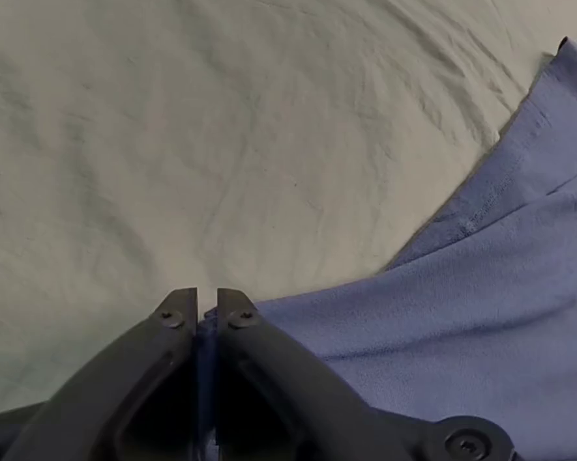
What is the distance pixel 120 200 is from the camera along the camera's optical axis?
0.16 metres

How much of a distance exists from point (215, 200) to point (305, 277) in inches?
2.11

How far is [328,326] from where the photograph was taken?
15.1 cm

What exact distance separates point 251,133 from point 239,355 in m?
0.13

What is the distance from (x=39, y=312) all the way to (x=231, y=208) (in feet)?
0.32

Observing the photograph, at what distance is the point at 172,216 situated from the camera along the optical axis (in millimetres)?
160

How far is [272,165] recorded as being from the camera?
18.1 cm

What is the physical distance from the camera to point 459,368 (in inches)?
6.08

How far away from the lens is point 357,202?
0.18 m

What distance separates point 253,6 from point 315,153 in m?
0.13

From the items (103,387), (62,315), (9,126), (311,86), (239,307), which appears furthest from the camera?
(311,86)

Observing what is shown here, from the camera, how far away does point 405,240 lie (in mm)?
181

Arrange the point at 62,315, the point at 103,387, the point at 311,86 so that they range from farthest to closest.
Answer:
the point at 311,86 → the point at 62,315 → the point at 103,387

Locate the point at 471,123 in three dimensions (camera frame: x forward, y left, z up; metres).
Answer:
(0.223, -0.123, 0.062)

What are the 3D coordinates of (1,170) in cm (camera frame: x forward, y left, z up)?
(14.6, 14.3, 2.3)

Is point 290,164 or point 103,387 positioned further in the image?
point 290,164

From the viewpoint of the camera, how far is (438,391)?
0.15 meters

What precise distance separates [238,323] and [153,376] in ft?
0.09

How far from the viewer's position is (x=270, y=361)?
83 mm

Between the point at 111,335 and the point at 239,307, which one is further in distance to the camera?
the point at 111,335

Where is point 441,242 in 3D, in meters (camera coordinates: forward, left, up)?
(0.182, -0.077, -0.009)

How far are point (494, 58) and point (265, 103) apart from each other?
21.2cm
